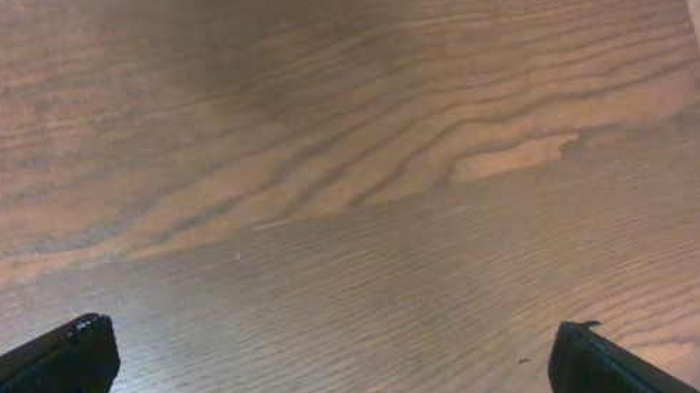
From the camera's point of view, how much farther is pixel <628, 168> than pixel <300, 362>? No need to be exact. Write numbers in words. Nine centimetres
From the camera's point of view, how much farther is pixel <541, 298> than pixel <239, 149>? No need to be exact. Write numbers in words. Six centimetres
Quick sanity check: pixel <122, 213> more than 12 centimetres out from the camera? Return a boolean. True
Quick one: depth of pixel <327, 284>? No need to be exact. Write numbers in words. Thirty-one centimetres
